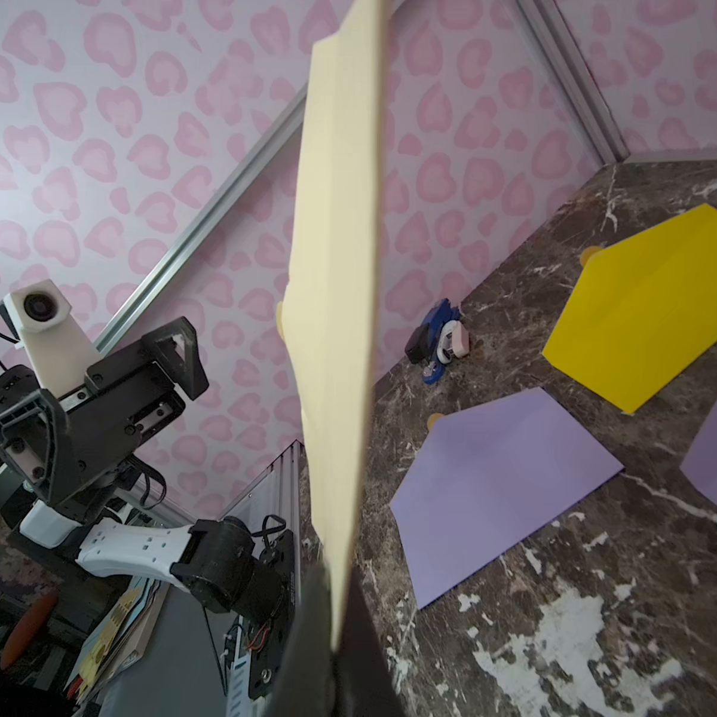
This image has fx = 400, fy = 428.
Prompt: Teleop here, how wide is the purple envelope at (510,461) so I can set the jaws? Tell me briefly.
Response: 144 mm or so.

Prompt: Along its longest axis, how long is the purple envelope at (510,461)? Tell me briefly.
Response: Roughly 218 mm.

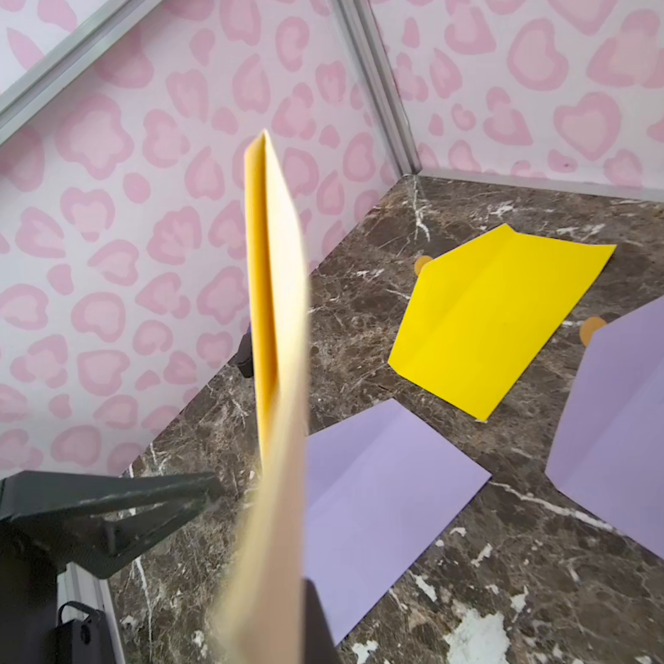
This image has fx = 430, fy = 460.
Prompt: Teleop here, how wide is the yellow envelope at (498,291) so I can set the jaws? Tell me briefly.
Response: 144 mm or so.

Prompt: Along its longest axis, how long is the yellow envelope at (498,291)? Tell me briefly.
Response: Roughly 212 mm.

